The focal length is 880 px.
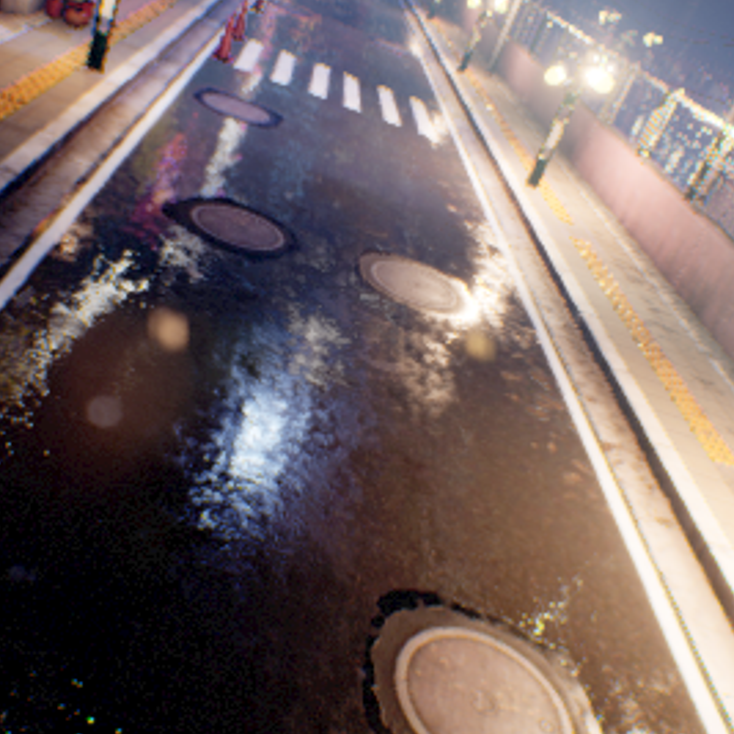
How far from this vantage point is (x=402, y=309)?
9.22m

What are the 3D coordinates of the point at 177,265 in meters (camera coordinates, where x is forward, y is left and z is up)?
(8.21, 1.79, 0.96)

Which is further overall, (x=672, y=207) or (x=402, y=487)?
(x=672, y=207)

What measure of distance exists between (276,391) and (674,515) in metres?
3.45

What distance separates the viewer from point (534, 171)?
594 inches

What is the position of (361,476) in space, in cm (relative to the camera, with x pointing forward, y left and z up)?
(634, 5, -78)

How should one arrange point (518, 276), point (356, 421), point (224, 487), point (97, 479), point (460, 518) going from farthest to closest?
1. point (518, 276)
2. point (356, 421)
3. point (460, 518)
4. point (224, 487)
5. point (97, 479)

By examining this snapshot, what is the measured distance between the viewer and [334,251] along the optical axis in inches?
391

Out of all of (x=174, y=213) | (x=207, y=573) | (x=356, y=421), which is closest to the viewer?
(x=207, y=573)

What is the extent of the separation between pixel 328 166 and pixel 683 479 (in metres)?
7.25

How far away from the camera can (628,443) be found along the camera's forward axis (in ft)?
27.3

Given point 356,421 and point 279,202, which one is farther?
point 279,202

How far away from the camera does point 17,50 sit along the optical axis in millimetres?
11549

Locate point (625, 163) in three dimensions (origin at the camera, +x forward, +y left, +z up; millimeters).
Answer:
(15503, -4538, 3598)

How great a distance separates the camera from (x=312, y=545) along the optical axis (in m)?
5.51

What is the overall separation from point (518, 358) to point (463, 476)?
266 centimetres

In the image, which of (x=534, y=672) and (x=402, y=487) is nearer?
(x=534, y=672)

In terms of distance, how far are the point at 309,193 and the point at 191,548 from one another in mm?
7116

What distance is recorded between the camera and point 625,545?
683 cm

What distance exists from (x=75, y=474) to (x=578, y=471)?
423cm

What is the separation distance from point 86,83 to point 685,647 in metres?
9.69

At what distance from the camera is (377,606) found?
17.3 feet

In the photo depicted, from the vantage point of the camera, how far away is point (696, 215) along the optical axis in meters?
12.8
